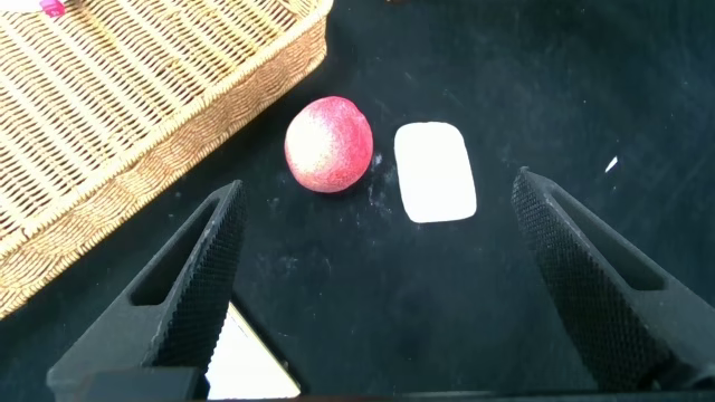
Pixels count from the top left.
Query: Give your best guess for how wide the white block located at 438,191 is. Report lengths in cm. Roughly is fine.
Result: 6
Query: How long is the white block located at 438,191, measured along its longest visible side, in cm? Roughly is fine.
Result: 9
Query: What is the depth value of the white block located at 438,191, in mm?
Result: 308
